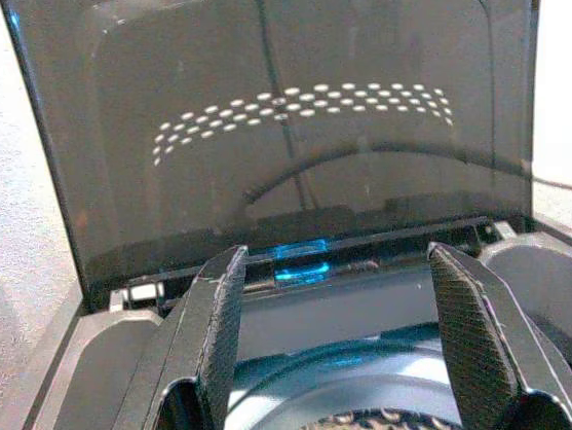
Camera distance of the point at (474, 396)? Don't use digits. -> eighty-one millimetres
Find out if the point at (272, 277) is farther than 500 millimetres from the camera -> no
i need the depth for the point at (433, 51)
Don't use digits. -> three hundred fifty millimetres
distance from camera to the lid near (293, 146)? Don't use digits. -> three hundred sixty millimetres
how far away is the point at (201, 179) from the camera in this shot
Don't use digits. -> three hundred fifty-four millimetres
